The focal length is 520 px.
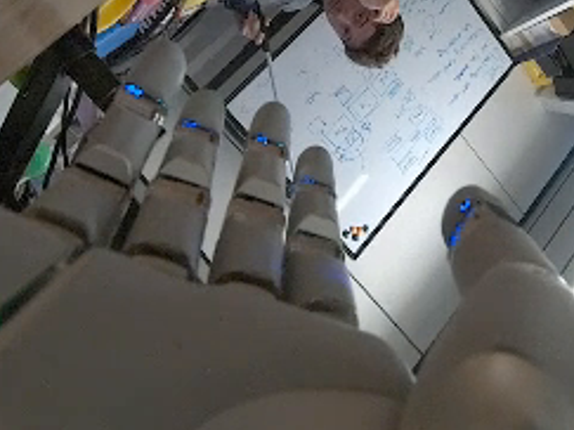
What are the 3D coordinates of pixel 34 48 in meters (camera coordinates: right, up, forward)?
(-0.215, 0.135, 0.473)

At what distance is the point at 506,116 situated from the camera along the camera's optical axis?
252.5 centimetres

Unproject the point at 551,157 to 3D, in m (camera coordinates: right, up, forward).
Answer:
(1.424, 0.287, 2.637)

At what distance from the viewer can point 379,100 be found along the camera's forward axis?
7.000 ft

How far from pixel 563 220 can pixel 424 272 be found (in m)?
0.708

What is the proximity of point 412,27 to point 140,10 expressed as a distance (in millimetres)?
1642

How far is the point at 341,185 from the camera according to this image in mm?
2131

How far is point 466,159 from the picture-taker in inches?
97.56

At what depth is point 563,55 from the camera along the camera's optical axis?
227.4cm

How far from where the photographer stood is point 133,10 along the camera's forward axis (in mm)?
752

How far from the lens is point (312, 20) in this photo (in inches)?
79.80

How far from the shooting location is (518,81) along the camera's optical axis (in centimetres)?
252.7

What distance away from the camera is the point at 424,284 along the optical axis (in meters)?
2.490

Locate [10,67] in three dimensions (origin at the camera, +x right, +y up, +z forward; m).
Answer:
(-0.231, 0.118, 0.468)
